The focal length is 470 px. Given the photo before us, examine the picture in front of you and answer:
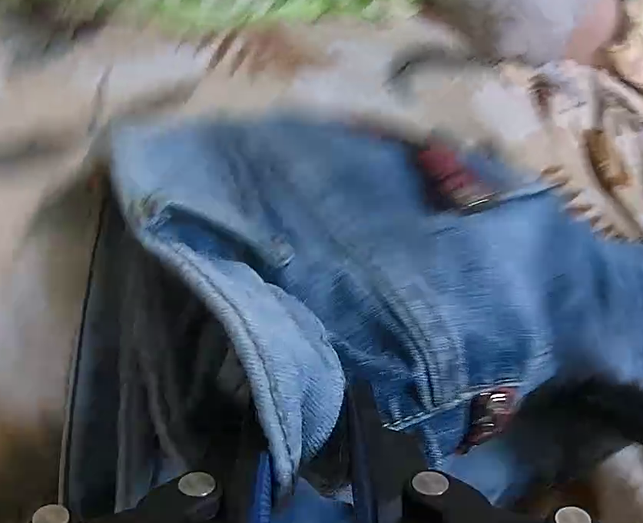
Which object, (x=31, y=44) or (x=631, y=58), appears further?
(x=631, y=58)

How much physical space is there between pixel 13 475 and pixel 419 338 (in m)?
0.180

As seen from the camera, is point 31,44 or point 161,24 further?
point 161,24

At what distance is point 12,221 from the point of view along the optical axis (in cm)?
21.7

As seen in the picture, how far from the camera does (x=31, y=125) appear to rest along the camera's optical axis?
0.820 ft

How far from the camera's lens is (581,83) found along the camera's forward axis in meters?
0.572

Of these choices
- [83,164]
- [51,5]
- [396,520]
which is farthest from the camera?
[51,5]

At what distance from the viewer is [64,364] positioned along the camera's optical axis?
19.2 cm

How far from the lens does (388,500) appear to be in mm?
78

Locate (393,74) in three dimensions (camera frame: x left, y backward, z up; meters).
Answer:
(-0.078, -0.473, 0.200)

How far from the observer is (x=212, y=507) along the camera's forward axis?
0.075 meters

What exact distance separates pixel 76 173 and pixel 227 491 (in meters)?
0.230

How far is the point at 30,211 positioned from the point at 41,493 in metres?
0.150

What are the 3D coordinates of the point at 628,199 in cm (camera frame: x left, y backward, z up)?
(-37.9, -48.8, 7.7)

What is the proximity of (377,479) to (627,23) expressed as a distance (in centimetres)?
87.3

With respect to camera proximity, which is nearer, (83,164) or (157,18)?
(83,164)

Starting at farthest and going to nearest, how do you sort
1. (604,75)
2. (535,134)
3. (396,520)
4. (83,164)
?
(604,75)
(535,134)
(83,164)
(396,520)

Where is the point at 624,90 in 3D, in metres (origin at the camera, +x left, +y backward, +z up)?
(-0.490, -0.606, 0.276)

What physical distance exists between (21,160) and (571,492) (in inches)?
13.91

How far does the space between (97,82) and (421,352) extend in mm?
283

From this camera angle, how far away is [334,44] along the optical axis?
0.473m

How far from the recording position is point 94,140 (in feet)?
0.864

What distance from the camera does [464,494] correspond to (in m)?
0.074
